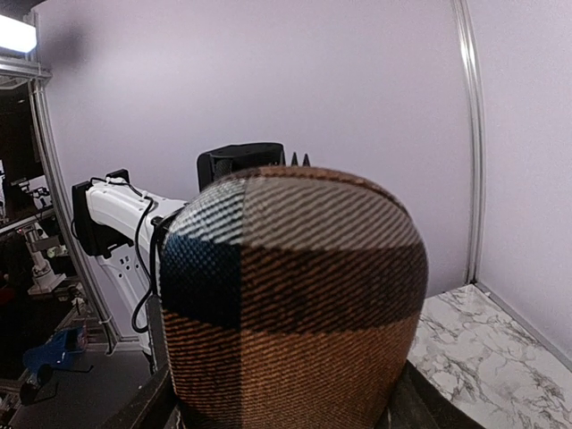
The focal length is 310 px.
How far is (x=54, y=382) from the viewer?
21.71 inches

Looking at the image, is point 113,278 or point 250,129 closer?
point 113,278

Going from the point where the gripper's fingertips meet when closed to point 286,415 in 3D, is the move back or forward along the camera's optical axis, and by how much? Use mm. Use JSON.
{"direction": "back", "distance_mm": 33}

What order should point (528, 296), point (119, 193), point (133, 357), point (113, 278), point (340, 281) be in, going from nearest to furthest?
point (340, 281) → point (119, 193) → point (113, 278) → point (528, 296) → point (133, 357)

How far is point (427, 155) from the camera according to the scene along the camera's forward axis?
0.676m

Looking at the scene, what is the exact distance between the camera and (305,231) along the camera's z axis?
0.056m

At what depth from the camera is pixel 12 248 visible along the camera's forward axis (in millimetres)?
1095

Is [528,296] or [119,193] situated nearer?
[119,193]

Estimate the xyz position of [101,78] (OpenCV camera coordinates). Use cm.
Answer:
(-39.2, -29.7, 56.1)

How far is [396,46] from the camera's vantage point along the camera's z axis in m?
0.597

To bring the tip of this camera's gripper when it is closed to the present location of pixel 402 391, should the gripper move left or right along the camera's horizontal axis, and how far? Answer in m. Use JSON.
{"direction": "right", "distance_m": 0.032}

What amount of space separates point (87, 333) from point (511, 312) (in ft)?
3.824

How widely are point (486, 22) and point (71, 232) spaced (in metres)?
1.105

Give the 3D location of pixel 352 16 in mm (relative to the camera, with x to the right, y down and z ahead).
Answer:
(162, -430, 571)

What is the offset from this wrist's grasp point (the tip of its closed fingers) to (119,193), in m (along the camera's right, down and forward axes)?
(-0.207, -0.076, 0.269)

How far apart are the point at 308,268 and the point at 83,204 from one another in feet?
1.431

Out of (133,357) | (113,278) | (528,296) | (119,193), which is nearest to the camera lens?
(119,193)

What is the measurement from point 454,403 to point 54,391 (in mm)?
863

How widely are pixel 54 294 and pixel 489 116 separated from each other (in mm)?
1640

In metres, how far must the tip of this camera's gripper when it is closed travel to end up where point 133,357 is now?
0.746

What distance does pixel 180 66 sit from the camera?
574 millimetres

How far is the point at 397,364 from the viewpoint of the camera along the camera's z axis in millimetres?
65

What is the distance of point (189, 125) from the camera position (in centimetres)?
61.1

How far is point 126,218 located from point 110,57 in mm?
444

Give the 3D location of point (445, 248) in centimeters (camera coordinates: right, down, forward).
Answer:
(45.0, 9.8, 74.7)

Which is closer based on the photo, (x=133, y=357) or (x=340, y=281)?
(x=340, y=281)

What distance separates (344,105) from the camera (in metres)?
0.627
